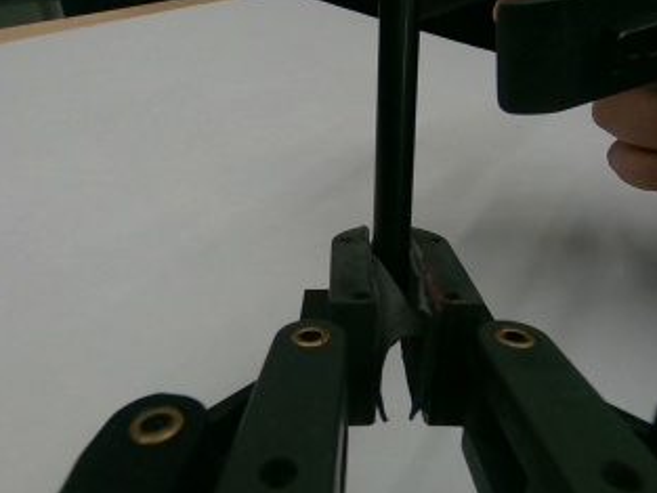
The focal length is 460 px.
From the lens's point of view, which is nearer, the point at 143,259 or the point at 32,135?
the point at 143,259

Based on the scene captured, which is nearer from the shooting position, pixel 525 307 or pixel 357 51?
pixel 525 307

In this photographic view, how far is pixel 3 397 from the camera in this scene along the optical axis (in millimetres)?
137

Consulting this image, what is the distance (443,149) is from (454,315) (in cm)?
24.1

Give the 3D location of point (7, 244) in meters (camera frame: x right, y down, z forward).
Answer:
(-0.130, -0.001, 0.186)

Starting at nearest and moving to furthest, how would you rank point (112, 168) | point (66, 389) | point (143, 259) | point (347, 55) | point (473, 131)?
point (66, 389) → point (143, 259) → point (112, 168) → point (473, 131) → point (347, 55)

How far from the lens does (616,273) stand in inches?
8.31

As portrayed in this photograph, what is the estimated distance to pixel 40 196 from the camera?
212 millimetres

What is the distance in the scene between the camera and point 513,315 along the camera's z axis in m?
0.184

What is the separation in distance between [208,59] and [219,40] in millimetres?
50

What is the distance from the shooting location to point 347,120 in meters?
0.306

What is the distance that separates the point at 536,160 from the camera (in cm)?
29.2

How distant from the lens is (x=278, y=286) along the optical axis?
7.21 inches

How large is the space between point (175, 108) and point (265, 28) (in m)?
0.199

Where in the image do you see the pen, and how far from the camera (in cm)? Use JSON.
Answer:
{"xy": [397, 129], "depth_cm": 7.6}

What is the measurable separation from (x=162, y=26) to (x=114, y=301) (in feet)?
1.118

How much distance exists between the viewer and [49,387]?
141 mm

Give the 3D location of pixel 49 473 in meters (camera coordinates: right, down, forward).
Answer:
(-0.074, 0.060, 0.122)
